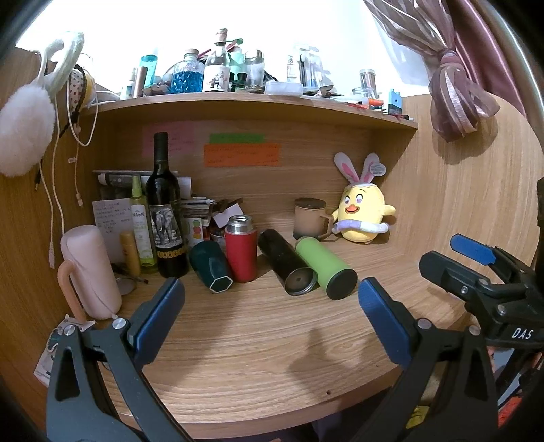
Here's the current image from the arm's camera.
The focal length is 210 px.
To have a horizontal scan of the image reach the red flask before the yellow chick plush, should it begin at the right or left edge?

Left.

Is the sign of range_to(the brown mug) minus range_to(the wine bottle seen at <167, 218>) positive or negative?

Positive.

If a fog effect that thickens with distance were added to this image, which of the dark teal cup or the brown mug would stay more clearly visible?

The dark teal cup.

To pass between the green tumbler seen at <325, 267> and the wine bottle seen at <167, 218> without going around either, which side of the wine bottle seen at <167, 218> should the fingers skim past, right or left?

Right.

If a spotlight crossed the photo starting at the right edge, would it light the yellow chick plush after or before lighting the centre?

Before.

